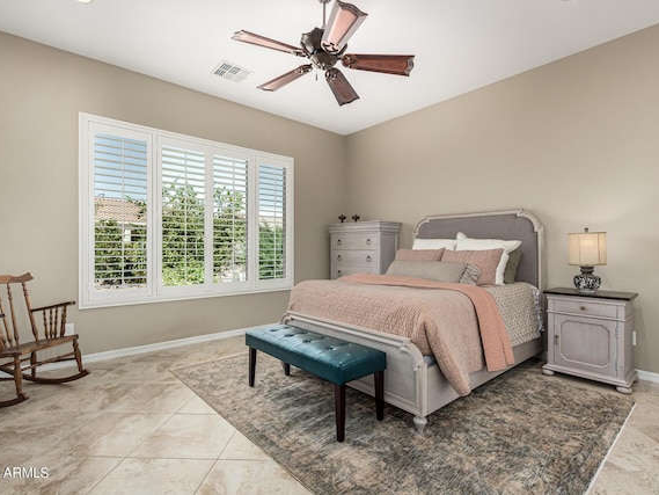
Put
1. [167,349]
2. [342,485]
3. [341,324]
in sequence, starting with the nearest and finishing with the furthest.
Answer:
[342,485], [341,324], [167,349]

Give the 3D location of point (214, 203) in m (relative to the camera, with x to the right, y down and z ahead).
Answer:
(-1.36, -0.52, 4.25)

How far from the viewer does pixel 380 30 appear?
2.96 m

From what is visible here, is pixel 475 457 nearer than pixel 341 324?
Yes

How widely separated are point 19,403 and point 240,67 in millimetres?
3375

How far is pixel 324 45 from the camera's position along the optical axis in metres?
2.33

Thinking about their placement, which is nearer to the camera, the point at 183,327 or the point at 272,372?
the point at 272,372

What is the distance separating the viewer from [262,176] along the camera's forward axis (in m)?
4.71

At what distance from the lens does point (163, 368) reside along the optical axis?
10.8ft

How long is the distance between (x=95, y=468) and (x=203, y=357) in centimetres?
178

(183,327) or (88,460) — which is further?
(183,327)

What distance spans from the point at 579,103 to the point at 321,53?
2562 millimetres

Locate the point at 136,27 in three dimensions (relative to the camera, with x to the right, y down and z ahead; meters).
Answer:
(-1.61, -1.84, 2.99)

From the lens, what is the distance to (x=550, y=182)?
137 inches

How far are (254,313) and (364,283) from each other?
201cm

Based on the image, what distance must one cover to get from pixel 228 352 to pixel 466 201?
10.5ft

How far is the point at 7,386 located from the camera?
2892 millimetres

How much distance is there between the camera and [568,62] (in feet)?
11.0

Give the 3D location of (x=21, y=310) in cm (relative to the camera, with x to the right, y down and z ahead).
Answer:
(-268, 54, 315)

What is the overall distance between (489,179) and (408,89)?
1.38m

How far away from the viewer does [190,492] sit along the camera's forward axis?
1.63 m

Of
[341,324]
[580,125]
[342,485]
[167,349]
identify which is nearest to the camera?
[342,485]

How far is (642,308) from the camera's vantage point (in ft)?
9.64
